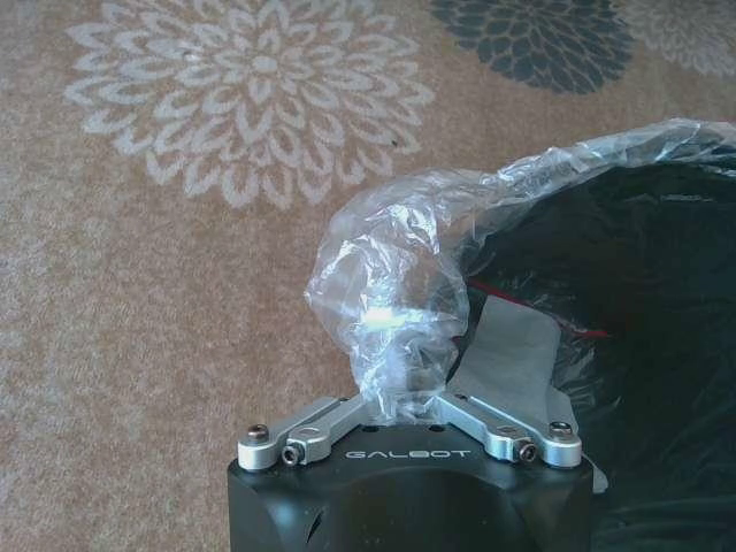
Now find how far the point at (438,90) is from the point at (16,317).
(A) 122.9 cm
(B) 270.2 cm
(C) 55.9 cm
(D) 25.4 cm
C
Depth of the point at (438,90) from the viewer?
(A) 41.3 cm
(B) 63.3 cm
B
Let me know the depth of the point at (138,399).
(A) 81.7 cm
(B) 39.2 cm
B
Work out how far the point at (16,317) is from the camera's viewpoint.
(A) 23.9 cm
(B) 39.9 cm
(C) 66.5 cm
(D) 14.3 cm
B
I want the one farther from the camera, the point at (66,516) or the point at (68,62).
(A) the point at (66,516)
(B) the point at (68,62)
B
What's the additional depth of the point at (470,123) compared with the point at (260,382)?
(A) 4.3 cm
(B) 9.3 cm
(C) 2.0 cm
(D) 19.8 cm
D
